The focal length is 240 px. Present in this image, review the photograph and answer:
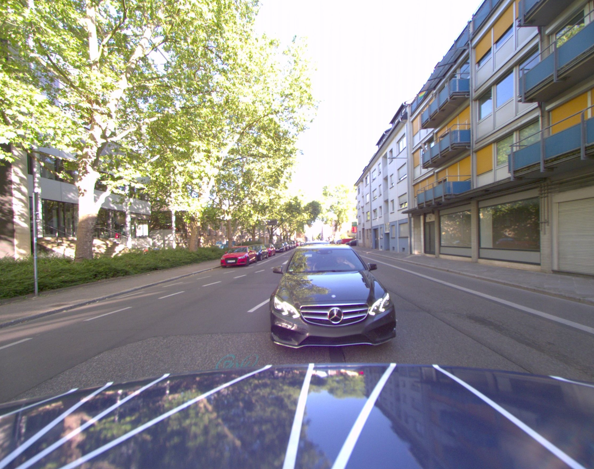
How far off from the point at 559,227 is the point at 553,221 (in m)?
0.30

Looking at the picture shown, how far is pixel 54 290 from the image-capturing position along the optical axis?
28.1 feet

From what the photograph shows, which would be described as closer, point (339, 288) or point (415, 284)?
point (339, 288)

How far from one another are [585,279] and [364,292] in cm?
901

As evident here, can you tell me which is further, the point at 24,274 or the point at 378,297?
the point at 24,274

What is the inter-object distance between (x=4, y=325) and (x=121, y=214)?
104 feet

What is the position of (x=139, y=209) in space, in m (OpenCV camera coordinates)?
(-19.14, -3.03, 31.18)

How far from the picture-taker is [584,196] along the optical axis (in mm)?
7204

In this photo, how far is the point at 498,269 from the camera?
420 inches

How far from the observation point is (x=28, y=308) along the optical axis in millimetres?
7222

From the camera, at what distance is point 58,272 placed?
915 cm

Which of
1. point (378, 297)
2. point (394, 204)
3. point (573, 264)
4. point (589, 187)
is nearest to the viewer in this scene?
point (378, 297)

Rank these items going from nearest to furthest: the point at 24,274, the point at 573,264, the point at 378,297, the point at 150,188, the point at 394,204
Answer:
the point at 378,297
the point at 573,264
the point at 24,274
the point at 150,188
the point at 394,204

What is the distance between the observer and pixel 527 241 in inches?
616

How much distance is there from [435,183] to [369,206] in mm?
20481

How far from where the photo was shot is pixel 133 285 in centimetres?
1047

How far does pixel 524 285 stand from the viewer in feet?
23.8

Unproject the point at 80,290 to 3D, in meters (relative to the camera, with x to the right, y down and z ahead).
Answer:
(-7.90, 2.08, 9.40)

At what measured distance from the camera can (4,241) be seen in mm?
14141

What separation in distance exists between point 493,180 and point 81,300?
1738cm

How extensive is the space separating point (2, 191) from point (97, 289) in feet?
33.9

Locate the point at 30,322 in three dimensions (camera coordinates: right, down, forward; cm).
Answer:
(-623, 208, 606)

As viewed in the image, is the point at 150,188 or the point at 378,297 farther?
the point at 150,188
